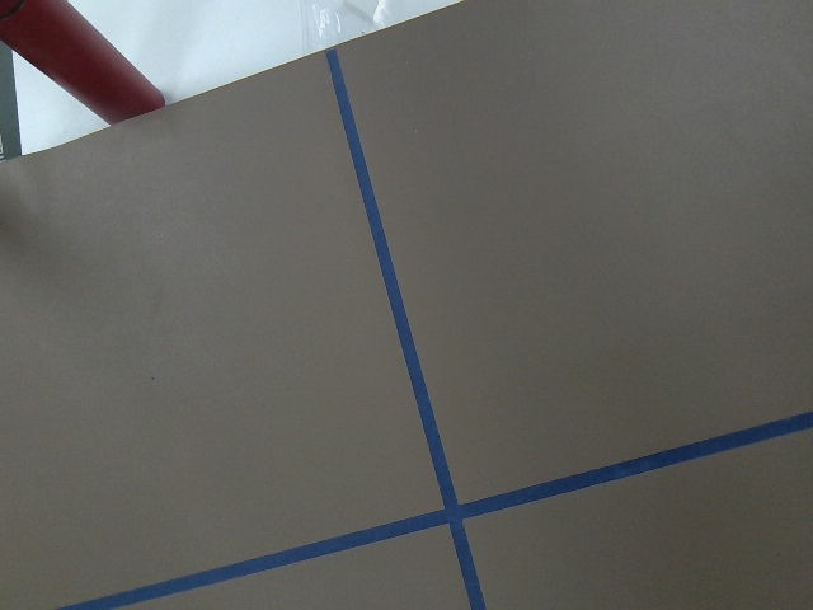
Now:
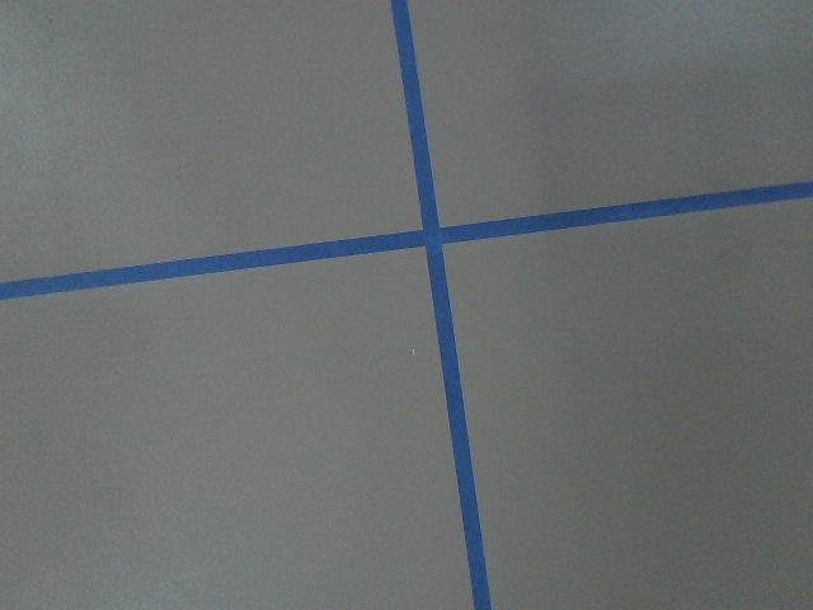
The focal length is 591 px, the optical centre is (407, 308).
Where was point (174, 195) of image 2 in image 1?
[247, 504]
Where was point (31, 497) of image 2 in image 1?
out of view
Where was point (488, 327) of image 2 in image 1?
[513, 591]
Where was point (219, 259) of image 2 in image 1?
[285, 554]
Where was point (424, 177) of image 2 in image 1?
[440, 463]
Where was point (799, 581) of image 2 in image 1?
out of view
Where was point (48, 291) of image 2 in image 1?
[161, 595]
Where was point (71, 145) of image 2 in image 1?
[170, 473]
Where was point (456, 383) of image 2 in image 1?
out of view
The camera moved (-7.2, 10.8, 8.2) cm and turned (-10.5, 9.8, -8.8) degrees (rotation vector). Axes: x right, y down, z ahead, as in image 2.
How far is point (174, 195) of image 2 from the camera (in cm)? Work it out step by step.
In image 1: (247, 504)
Lens distortion: small
Corrected for the turn = (247, 504) rotated by (10.5, -9.8, 8.8) degrees = (120, 364)
Disparity in y = 364 − 195 = 169 px
Pixels from centre = 364 − 308 = 56 px
Depth = (focal length × move down − pixels from centre × move ahead) ÷ disparity = (591 × 10.8 − 56 × 8.2) ÷ 169 = (6382.8 − 459.2) ÷ 169 = 5923.6 ÷ 169 = 35.1 cm
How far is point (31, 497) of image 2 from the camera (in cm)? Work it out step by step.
In image 1: out of view, so can't triangulate
Estimated depth ≈ 34.5 cm
